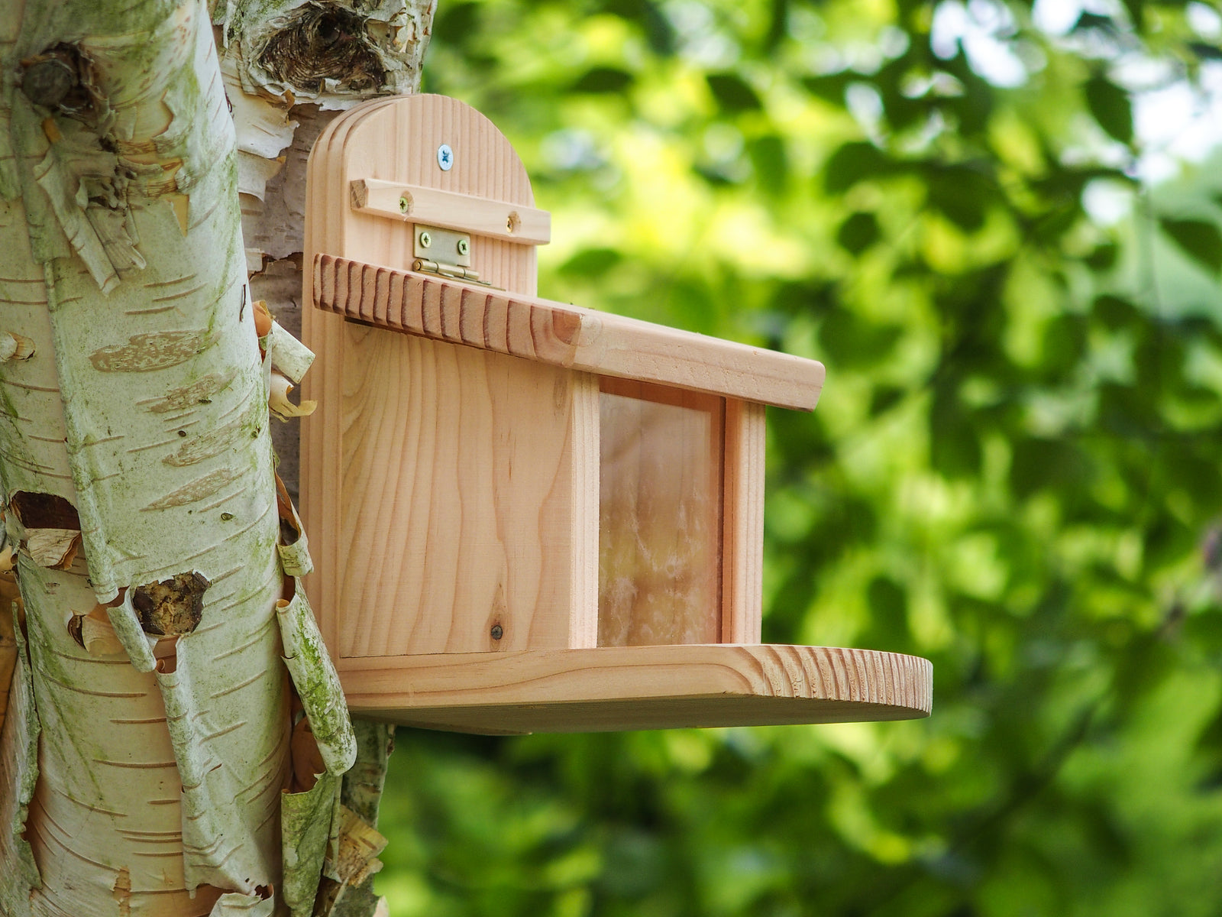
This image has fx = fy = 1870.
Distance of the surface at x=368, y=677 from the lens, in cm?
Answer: Depth: 70.6 cm.
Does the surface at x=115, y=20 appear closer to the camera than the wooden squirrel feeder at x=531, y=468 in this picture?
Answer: yes
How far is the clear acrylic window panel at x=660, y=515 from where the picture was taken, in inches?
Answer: Its depth is about 29.2 in.
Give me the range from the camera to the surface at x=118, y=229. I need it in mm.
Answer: Around 547 mm.
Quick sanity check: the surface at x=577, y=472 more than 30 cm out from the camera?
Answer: yes
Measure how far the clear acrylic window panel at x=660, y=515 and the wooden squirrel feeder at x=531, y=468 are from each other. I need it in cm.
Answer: Close to 7.2 cm.
